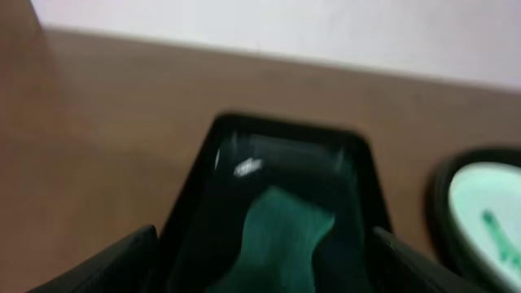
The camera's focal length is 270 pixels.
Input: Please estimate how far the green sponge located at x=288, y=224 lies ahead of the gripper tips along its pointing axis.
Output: 11.1 centimetres
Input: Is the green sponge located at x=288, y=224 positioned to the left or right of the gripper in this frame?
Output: right
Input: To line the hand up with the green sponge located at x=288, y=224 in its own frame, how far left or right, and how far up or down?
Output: right by 2.4 centimetres and down by 9.3 centimetres
